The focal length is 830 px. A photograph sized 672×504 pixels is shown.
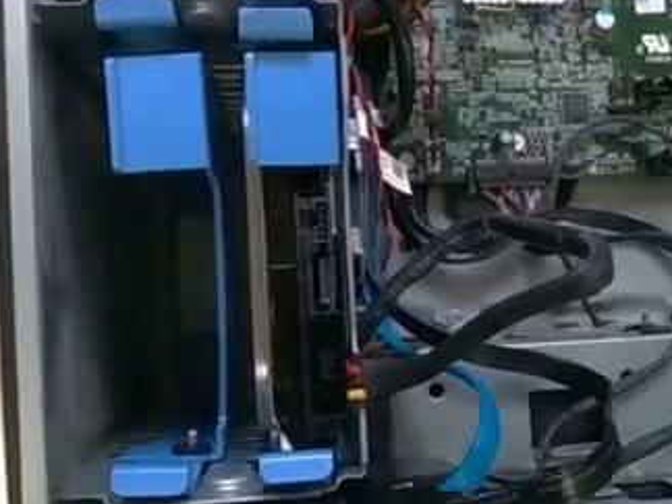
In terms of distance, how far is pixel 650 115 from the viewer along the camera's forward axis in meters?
0.341

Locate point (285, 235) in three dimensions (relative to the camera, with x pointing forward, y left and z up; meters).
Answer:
(0.192, 0.012, 0.004)

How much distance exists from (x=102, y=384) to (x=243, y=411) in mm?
47

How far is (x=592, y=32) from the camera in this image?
33.9 centimetres

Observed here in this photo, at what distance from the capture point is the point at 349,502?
7.36 inches

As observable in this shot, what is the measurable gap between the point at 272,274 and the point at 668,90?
220mm

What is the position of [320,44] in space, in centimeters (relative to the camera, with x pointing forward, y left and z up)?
(19.6, 0.3, 4.9)

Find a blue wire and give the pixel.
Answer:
[490,426]

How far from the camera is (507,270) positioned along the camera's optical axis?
1.116ft

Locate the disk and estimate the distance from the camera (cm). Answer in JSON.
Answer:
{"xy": [314, 276], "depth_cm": 19.1}

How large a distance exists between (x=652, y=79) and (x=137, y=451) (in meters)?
0.252

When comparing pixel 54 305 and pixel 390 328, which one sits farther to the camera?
pixel 390 328

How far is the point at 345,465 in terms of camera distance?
0.617 feet

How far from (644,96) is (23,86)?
10.04 inches

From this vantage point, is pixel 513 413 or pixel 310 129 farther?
pixel 513 413

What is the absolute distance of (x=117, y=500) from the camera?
7.12 inches

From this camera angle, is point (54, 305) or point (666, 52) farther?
point (666, 52)

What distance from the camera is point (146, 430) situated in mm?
267

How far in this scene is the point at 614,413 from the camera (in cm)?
24.8
